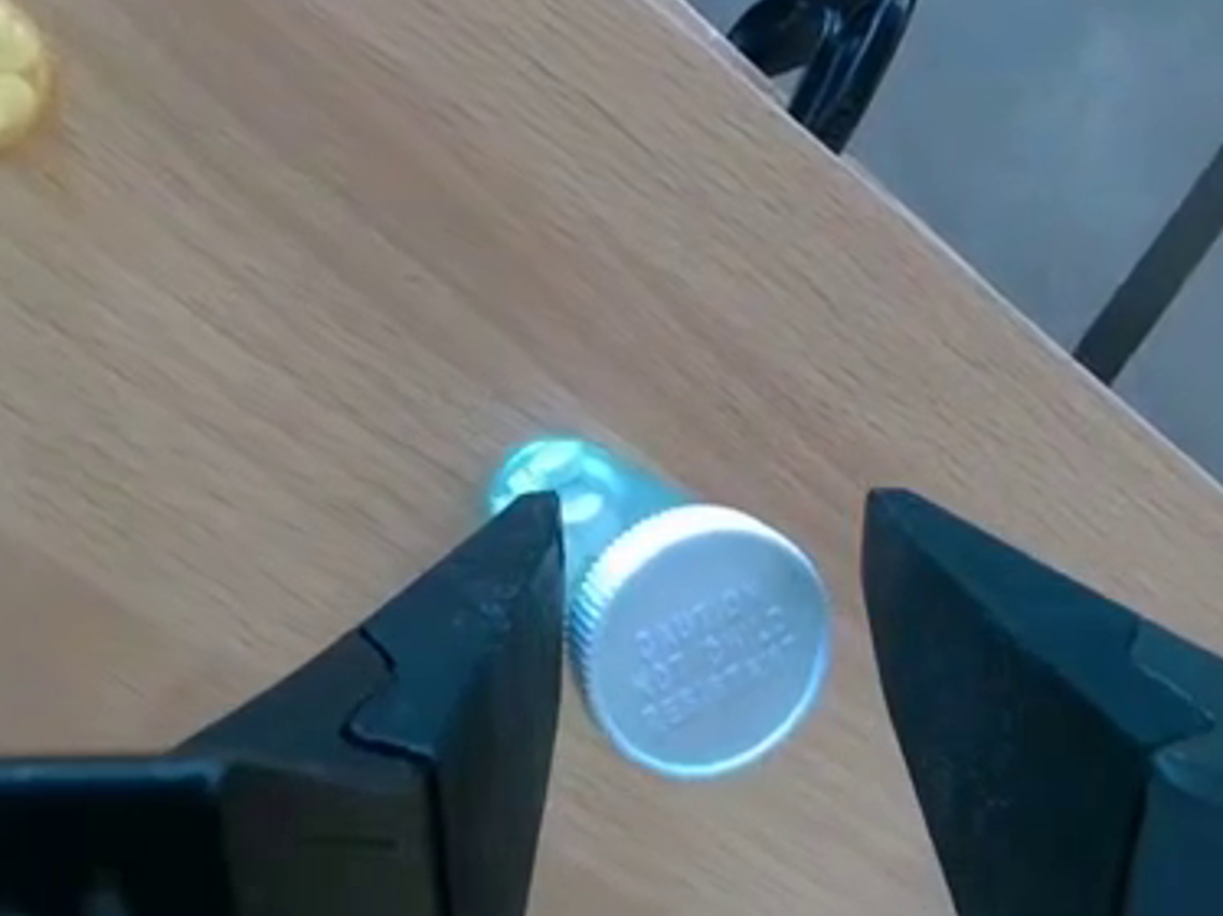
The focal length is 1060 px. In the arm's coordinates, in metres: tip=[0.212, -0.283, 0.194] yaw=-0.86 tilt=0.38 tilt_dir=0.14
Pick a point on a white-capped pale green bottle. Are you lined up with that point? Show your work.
White-capped pale green bottle: pixel (688, 629)
Spot straight below the gripper: (733, 532)
Error right in the image ≈ -0.008 m
Error up in the image ≈ -0.006 m
Image right, in the arm's axes = (cos(yaw), sin(yaw)) = (cos(-0.86), sin(-0.86)) = (0.652, -0.758)
Image up, in the arm's axes = (-sin(yaw), cos(yaw)) = (0.758, 0.652)
Move = error right × image right + error up × image up = -0.008 × (0.652, -0.758) + (-0.006) × (0.758, 0.652) = (-0.010, 0.002) m
Goal = tip + move = (0.212, -0.283) + (-0.010, 0.002) = (0.202, -0.281) m
Length of the move = √((-0.010)² + 0.002²) = 0.010 m
Lined up (within 0.02 m)? 0.010 < 0.02, so yes
